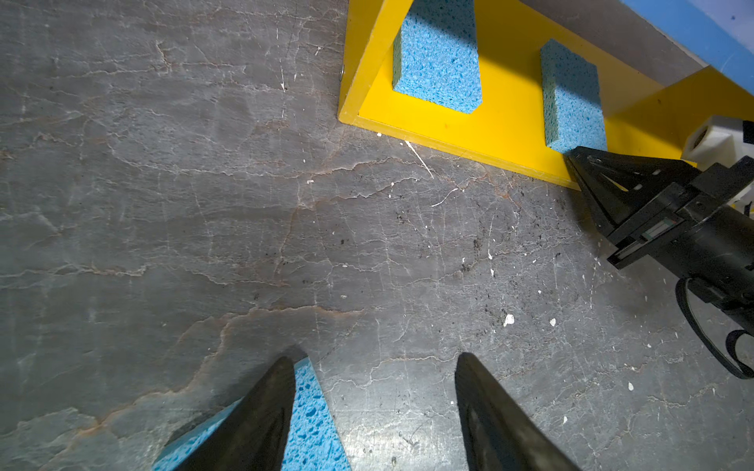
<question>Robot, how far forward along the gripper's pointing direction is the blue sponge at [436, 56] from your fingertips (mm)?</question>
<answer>about 186 millimeters</answer>
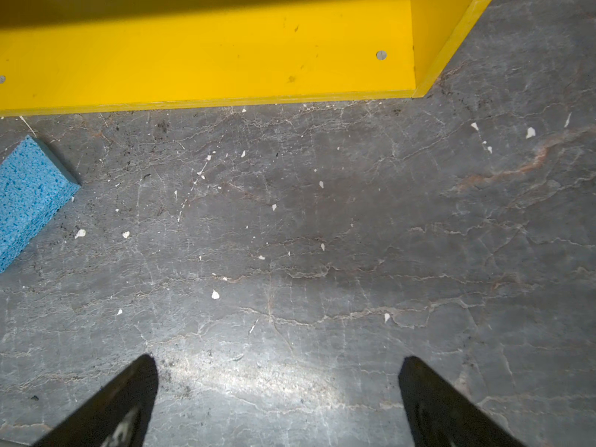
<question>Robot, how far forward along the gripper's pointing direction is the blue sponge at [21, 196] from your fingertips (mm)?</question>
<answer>about 180 millimeters</answer>
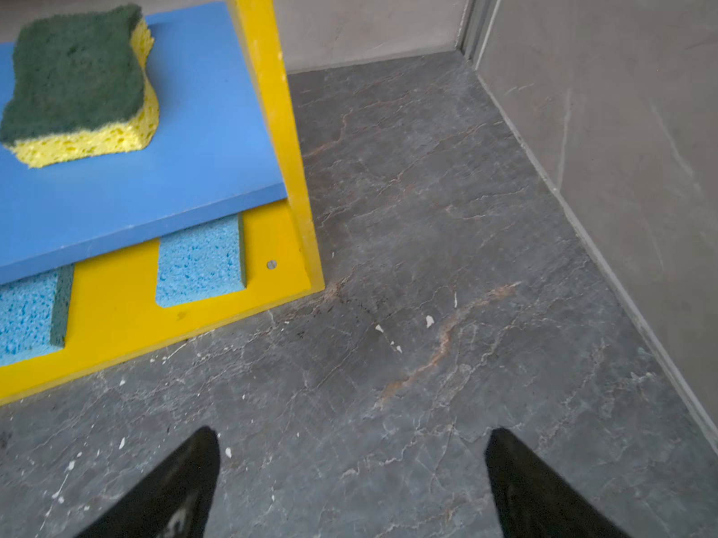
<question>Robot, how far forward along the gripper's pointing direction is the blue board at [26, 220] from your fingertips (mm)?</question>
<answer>about 85 millimeters</answer>
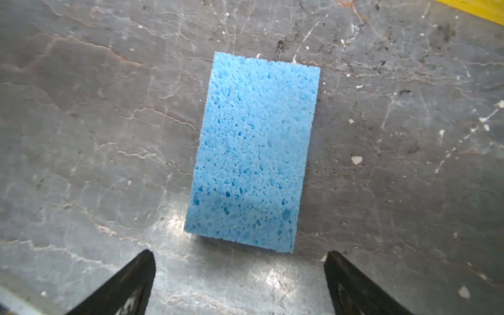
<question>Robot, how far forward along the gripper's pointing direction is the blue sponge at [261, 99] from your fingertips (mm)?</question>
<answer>about 63 millimeters</answer>
